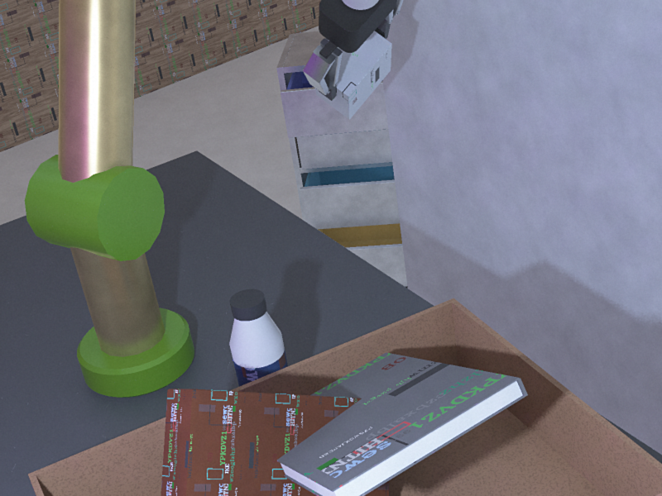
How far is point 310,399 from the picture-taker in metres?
0.800

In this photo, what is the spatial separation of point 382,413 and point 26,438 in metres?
0.406

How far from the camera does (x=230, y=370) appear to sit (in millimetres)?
1056

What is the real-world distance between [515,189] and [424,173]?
0.734ft

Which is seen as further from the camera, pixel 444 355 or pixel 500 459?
pixel 444 355

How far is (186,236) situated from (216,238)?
41mm

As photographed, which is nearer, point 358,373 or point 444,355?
point 358,373

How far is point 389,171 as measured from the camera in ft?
8.590

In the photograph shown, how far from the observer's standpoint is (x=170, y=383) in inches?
41.35

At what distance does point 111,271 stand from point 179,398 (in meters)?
0.273

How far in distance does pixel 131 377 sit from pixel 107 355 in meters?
0.042

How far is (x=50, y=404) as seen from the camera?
1048 millimetres

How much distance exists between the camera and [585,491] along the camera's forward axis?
33.24 inches

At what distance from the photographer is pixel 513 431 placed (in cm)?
91.6

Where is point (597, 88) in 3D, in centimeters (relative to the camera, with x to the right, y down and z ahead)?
(31.7, -19.0, 127.1)

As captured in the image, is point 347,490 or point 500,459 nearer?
point 347,490

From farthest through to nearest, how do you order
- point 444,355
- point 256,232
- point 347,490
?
point 256,232
point 444,355
point 347,490

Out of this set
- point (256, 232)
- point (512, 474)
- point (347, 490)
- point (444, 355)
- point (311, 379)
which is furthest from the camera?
point (256, 232)

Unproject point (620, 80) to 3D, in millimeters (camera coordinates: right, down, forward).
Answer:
(335, -194, 1232)

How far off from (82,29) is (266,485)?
1.409 feet

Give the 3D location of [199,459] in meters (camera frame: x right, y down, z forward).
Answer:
(-0.091, 0.146, 0.738)

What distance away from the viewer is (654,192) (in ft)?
4.114

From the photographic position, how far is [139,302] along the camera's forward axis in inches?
40.14
